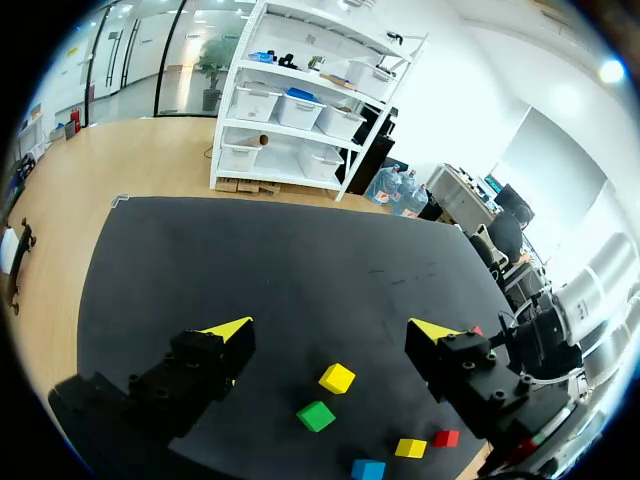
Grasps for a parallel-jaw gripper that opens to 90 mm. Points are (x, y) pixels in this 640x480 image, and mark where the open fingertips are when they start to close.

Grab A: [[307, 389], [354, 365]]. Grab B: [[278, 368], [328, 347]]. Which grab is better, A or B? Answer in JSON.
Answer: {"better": "A", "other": "misses"}

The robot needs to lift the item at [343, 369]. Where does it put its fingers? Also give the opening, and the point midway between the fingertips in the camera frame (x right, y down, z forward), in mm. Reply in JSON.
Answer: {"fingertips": [[317, 369], [349, 389]], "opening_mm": 54, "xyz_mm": [5, 178, 235]}

